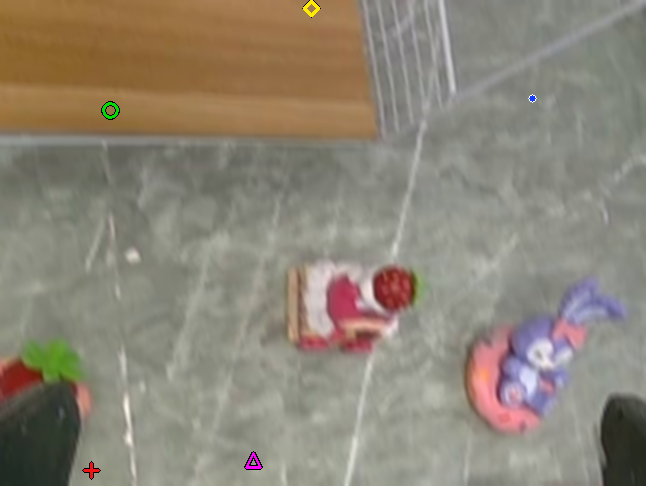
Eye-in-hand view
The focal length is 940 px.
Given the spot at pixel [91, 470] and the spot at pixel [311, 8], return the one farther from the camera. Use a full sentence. As for the spot at pixel [91, 470] and the spot at pixel [311, 8], the farther away is the spot at pixel [311, 8].
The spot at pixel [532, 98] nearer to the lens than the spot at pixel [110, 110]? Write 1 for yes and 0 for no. 0
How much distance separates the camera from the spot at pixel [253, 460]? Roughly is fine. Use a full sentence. The distance between the lens and the spot at pixel [253, 460] is 18 inches.
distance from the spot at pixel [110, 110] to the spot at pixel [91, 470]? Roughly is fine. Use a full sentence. Measured point to point, the spot at pixel [110, 110] and the spot at pixel [91, 470] are 6 inches apart.
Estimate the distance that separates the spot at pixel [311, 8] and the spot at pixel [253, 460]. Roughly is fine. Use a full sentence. The spot at pixel [253, 460] lies at a distance from the spot at pixel [311, 8] of about 9 inches.
